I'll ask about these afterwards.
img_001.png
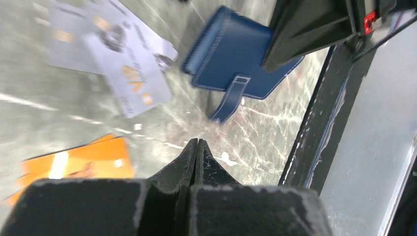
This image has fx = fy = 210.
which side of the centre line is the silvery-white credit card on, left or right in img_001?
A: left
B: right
A: left
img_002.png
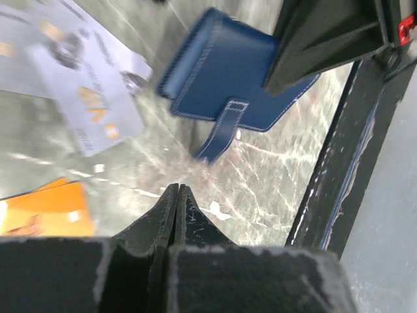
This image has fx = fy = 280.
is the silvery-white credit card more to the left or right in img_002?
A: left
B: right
A: left
